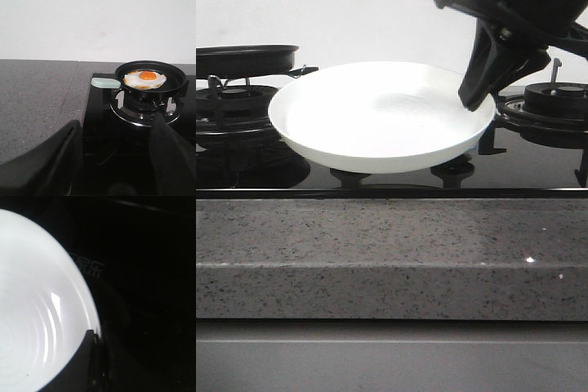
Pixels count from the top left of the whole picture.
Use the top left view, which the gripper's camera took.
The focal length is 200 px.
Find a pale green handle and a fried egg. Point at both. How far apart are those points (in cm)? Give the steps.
Pale green handle: pixel (105, 83), depth ≈ 37.5 cm
Fried egg: pixel (145, 79), depth ≈ 47.0 cm
Difference in the image plane ≈ 8.7 cm
Depth difference = 47.0 - 37.5 = 9.5 cm
Distance = sqrt(difference in the image plane^2 + depth difference^2) = sqrt(8.7^2 + 9.5^2) = 12.9 cm
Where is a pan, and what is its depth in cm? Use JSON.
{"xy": [177, 79], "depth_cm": 47.5}
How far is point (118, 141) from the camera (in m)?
0.40
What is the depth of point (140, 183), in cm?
32.7
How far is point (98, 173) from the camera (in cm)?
34.0
